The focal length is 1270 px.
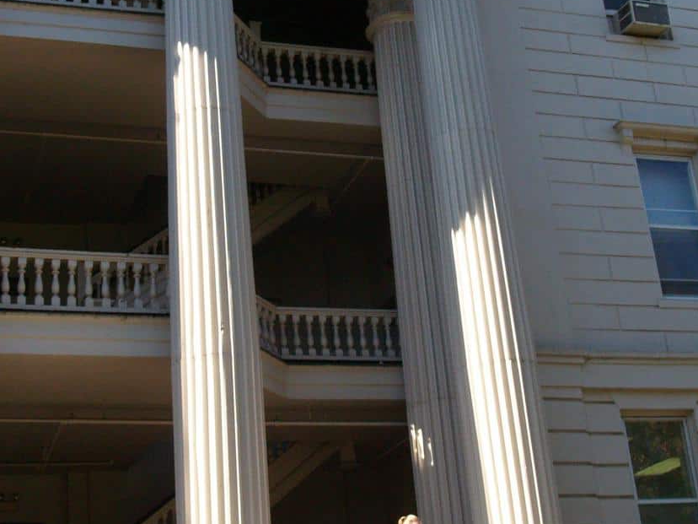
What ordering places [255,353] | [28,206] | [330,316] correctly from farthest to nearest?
[28,206]
[330,316]
[255,353]

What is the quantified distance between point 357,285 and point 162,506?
217 inches

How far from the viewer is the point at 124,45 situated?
1621cm

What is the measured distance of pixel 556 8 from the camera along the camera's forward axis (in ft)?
63.4

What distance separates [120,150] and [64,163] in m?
1.05

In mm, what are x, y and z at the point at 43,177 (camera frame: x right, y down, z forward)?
(-4908, -1354, 20094)

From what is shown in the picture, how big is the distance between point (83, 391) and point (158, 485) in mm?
4607

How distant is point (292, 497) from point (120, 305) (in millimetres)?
6499

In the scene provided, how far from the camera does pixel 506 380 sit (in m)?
15.0

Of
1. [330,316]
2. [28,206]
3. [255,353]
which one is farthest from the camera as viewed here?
[28,206]

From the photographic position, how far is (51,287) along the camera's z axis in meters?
17.6

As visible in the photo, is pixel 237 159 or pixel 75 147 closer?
pixel 237 159

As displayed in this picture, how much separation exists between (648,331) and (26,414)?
8.70 metres

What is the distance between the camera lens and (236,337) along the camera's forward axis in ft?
46.1

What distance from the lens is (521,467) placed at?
1466 cm

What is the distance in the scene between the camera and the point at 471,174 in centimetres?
1591

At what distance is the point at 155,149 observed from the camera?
63.3 feet

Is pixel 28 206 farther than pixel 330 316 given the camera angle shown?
Yes

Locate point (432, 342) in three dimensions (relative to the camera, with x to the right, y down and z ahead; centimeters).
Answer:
(106, 102, 1643)

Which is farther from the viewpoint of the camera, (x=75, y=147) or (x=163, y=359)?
(x=75, y=147)

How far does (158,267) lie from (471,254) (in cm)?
387

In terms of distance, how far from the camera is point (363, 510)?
2059 cm

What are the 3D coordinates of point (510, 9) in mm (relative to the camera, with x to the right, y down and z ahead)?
(2424, -3797, 18980)
